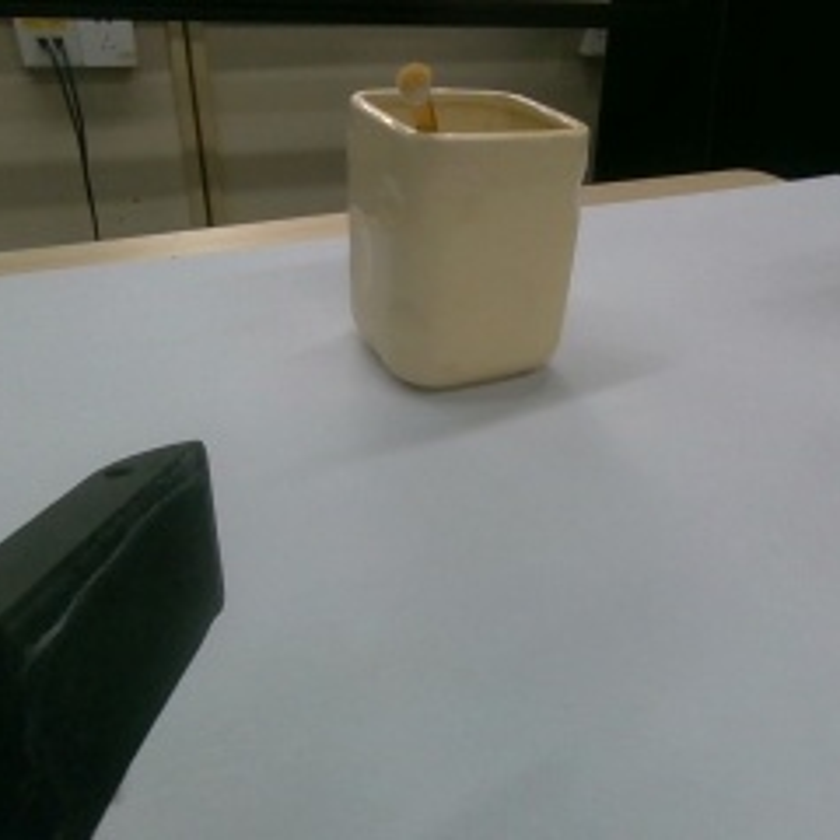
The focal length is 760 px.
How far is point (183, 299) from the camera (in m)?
0.39
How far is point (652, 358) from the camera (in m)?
0.38
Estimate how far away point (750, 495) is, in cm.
29.1
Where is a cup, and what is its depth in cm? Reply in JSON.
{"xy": [463, 190], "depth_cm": 28.0}
